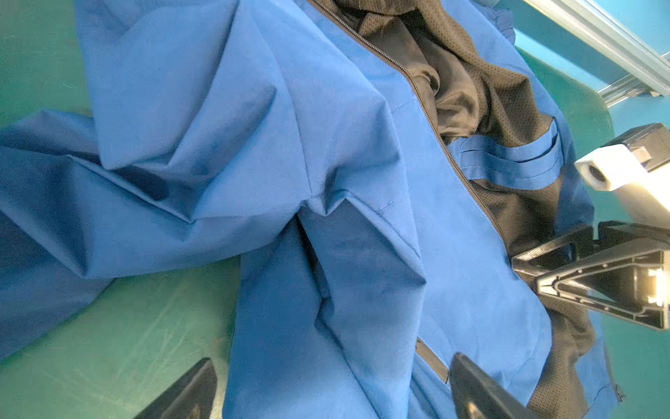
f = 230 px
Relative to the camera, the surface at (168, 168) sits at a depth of 0.11 metres.
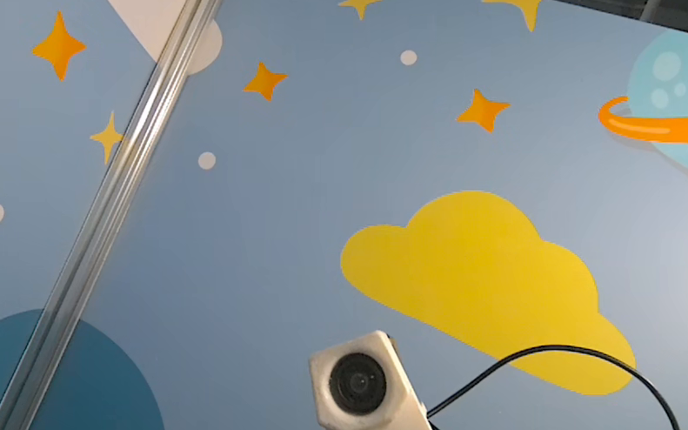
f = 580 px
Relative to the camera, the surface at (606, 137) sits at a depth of 0.74 metres.
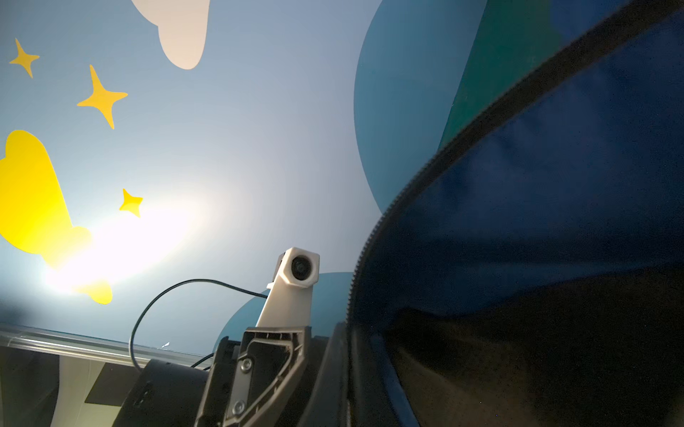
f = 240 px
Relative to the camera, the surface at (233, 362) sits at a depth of 0.15 metres.
